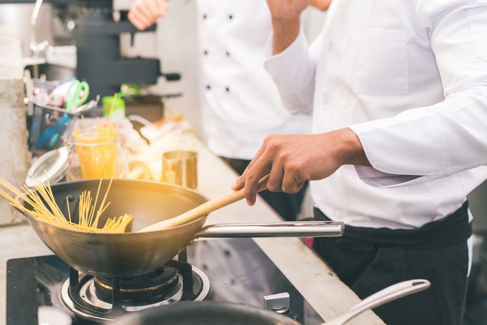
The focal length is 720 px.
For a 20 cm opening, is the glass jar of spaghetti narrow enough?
yes

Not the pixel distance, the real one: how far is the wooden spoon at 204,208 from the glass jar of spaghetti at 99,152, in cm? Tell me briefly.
Around 38 cm, point to point.

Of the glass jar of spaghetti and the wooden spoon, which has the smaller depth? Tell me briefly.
Should be the wooden spoon.

